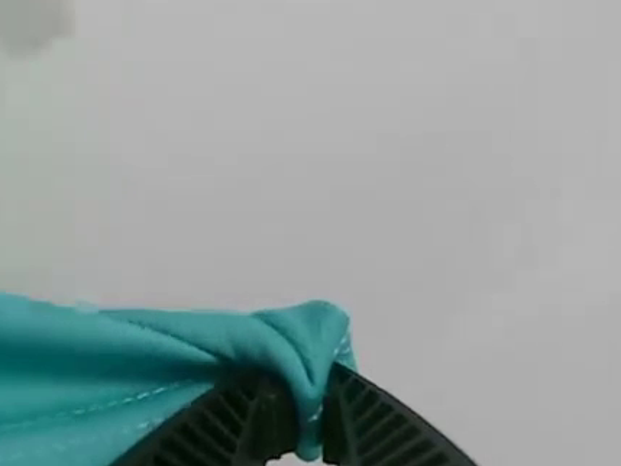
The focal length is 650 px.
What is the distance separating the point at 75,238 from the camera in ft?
0.856

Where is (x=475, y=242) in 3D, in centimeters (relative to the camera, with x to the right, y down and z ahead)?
(7.4, 0.4, 28.9)

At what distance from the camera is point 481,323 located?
288 mm

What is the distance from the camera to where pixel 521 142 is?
0.966 feet

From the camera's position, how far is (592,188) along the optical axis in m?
0.299

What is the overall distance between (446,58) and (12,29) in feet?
0.582

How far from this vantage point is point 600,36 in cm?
30.2

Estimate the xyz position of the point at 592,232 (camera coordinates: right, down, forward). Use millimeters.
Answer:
(131, 0, 298)

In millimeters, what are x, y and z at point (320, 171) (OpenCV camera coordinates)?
(4, -26, 278)

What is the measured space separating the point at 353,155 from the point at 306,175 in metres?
0.023

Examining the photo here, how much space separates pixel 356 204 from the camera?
11.03 inches

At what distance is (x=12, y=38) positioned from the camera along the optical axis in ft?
0.854

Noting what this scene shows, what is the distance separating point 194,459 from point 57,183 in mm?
189

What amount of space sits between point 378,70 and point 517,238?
98 millimetres

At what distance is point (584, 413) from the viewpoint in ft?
0.966

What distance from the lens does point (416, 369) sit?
0.927 ft

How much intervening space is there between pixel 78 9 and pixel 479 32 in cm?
16.9

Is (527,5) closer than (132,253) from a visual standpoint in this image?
No

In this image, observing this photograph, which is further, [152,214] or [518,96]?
[518,96]

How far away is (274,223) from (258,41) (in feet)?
0.250
